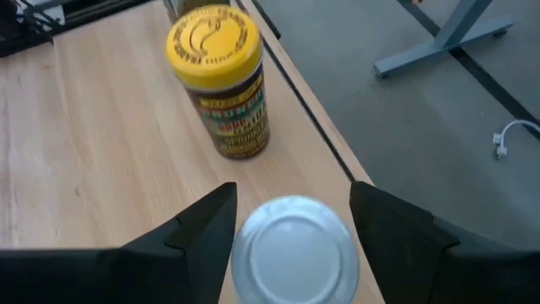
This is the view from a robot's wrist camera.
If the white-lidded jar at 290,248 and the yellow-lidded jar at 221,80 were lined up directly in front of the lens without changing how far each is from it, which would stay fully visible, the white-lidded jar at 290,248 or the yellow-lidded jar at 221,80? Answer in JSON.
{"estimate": "the white-lidded jar"}
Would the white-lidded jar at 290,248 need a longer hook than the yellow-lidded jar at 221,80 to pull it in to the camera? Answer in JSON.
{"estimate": "no"}
